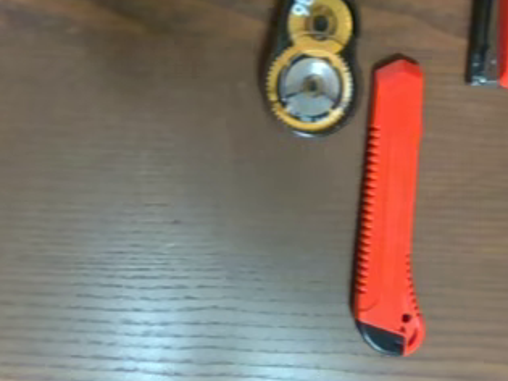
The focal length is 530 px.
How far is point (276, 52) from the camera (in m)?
0.239
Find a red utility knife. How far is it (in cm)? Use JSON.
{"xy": [386, 312], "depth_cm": 26.8}
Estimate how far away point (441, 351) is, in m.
0.296
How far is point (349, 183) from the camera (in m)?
0.267
